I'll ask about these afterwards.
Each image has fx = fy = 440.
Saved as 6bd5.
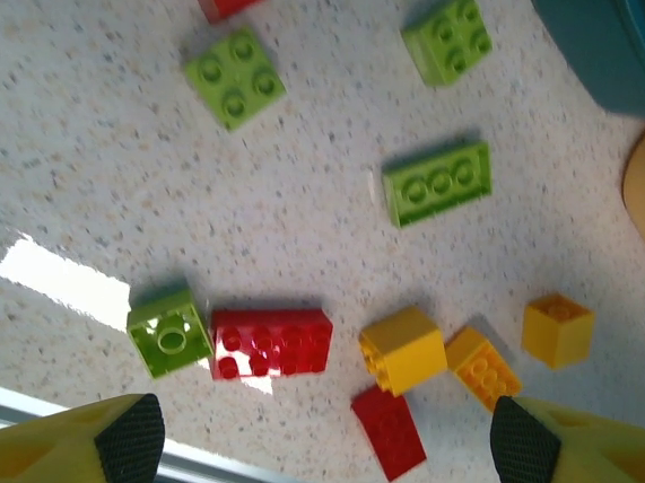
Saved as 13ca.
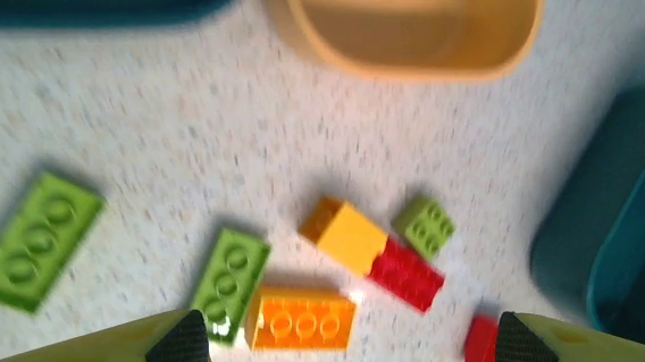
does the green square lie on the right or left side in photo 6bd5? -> left
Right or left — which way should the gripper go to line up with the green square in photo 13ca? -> right
